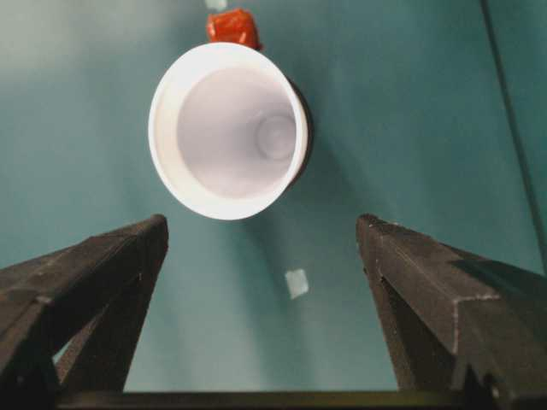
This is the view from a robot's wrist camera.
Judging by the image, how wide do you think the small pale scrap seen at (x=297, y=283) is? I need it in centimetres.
My estimate is 1.4 centimetres.

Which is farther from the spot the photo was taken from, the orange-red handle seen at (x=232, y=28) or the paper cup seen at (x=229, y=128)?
Probably the paper cup.

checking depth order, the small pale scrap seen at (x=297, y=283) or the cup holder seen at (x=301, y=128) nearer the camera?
The cup holder, by the look of it.

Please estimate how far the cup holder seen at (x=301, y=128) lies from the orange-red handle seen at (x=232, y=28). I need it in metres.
Straight line: 0.067 metres.

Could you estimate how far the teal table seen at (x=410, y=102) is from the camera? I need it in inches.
Roughly 13.0 inches.

